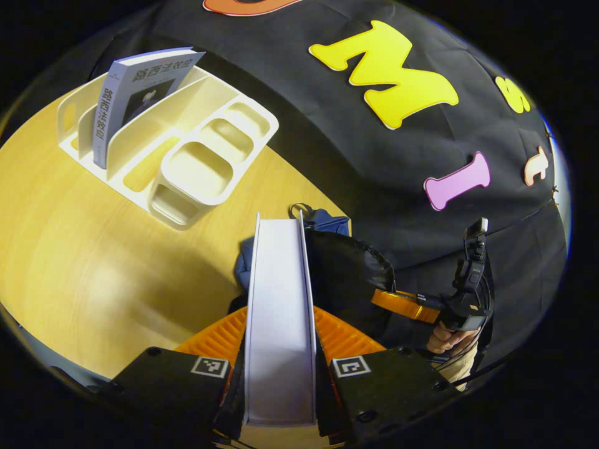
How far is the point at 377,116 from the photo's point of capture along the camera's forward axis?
1.412 ft

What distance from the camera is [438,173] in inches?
20.28

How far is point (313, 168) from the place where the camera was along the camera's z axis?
2.009ft

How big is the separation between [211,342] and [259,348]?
1.06 inches

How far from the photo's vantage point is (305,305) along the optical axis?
11.5 centimetres

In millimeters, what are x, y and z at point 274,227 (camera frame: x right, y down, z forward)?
(-21, 3, 163)

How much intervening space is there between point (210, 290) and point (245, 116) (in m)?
0.372

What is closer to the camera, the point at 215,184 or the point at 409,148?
the point at 215,184

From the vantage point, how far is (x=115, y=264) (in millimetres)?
207

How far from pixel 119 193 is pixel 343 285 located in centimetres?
42.3

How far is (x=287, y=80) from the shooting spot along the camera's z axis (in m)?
0.368

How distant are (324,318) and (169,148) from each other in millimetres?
440

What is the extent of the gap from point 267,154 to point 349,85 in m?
0.332

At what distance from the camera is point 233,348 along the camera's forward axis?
8.0 centimetres

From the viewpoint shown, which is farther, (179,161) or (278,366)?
(179,161)

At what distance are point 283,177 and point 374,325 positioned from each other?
496 millimetres

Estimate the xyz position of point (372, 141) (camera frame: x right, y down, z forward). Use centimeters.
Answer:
(21.3, -26.7, 49.5)

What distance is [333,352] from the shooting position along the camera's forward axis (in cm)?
8.2

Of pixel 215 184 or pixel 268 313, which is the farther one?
pixel 215 184

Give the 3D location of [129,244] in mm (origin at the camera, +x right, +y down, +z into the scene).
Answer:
(-277, 36, 233)

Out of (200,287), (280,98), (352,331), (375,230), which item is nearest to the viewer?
(352,331)

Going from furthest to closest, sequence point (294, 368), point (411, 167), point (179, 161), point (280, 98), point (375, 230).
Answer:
point (375, 230) > point (411, 167) > point (280, 98) > point (179, 161) > point (294, 368)

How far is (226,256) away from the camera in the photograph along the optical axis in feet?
1.254
